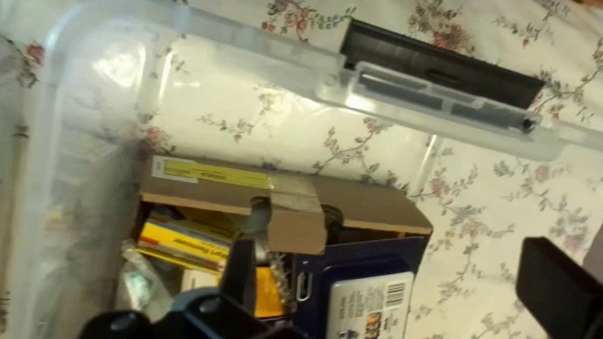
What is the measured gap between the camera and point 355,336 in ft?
1.538

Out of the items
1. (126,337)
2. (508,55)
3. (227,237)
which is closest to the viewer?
(126,337)

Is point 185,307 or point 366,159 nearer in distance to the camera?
point 185,307

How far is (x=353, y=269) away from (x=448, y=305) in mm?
243

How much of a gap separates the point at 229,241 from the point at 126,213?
142 millimetres

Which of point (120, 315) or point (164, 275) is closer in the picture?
point (120, 315)

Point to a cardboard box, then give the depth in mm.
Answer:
[362,196], 511 mm

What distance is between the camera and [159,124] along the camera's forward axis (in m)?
0.485

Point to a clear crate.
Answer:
(251, 40)

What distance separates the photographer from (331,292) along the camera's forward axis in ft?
1.471

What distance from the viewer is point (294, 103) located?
50.9 cm

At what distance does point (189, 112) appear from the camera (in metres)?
0.488

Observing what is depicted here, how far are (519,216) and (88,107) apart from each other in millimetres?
510

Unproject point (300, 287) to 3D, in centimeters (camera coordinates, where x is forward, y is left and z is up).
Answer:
(45.4, 0.1, -11.1)

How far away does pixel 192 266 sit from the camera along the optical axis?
1.368ft

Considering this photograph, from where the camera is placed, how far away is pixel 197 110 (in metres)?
0.489

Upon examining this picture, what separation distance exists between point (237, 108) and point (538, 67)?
13.38 inches

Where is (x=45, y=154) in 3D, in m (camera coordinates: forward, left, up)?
(0.450, 0.235, 0.014)

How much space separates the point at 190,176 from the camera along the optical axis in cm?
45.8
